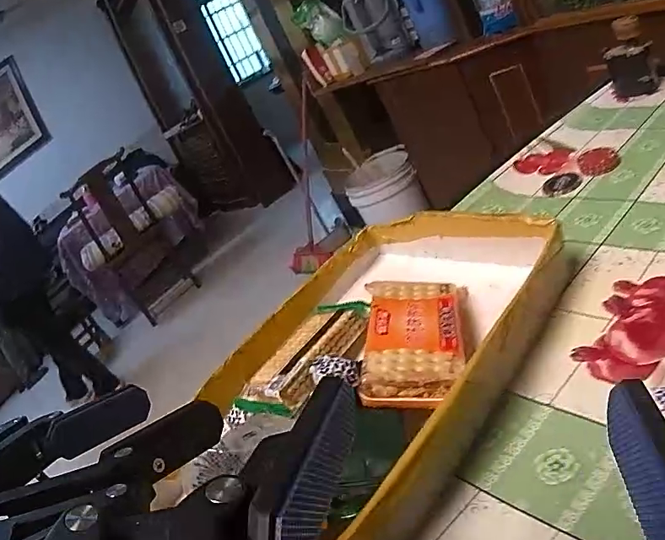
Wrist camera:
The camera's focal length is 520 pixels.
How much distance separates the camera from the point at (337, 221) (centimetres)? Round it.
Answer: 273 centimetres.
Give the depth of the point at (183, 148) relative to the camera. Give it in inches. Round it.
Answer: 178 inches.
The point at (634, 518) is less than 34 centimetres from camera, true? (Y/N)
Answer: Y.
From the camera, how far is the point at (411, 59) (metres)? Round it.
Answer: 1.57 metres.
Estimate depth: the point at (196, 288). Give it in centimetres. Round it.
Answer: 326 centimetres.
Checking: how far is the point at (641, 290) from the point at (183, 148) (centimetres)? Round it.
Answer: 466 centimetres.
